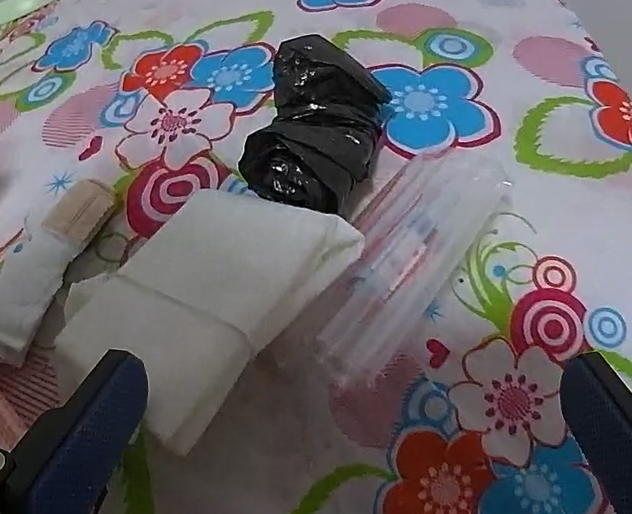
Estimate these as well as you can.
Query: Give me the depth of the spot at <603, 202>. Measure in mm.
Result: 190mm.
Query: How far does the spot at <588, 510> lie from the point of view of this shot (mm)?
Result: 119mm.
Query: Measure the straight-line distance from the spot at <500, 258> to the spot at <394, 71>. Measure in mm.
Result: 138mm.
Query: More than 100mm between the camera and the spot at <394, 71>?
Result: Yep.
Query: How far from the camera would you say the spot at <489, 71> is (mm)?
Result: 258mm.
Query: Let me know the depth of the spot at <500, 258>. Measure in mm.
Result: 180mm.
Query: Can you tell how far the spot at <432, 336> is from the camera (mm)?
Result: 165mm.
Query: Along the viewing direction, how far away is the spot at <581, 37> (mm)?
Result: 282mm.
